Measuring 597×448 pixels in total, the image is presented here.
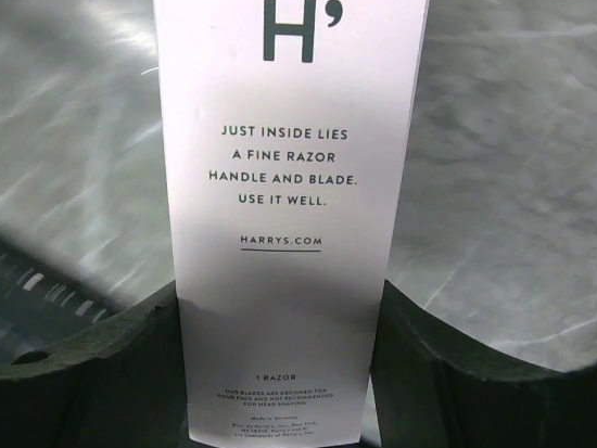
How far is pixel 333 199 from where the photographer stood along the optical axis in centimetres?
10.5

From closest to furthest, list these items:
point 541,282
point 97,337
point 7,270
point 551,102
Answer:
point 97,337 < point 551,102 < point 541,282 < point 7,270

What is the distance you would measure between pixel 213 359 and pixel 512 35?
183 mm

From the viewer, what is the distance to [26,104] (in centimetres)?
23.6

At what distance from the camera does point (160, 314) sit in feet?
0.33

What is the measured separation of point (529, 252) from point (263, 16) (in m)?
0.20

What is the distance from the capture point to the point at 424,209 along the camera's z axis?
0.752ft

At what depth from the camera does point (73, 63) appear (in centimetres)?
22.2

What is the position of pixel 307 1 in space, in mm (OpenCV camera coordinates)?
(2, -45, 87)

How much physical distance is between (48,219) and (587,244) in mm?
315

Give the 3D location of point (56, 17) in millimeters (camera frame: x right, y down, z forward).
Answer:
(-122, -104, 213)

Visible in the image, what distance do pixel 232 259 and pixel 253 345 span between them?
28mm

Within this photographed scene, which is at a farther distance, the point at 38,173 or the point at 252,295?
the point at 38,173

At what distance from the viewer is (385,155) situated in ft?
0.33

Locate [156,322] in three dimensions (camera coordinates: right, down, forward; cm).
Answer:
(-3.2, 2.2, 9.7)

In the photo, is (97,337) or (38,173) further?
(38,173)

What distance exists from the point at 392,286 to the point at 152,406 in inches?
2.73

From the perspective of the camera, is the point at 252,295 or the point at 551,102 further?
the point at 551,102

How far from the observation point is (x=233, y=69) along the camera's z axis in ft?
0.30

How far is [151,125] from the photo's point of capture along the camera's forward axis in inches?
9.08

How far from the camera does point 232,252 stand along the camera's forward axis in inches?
4.27

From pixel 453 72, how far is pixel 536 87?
39 millimetres

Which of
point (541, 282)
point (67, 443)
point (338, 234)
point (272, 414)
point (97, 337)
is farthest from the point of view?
point (541, 282)
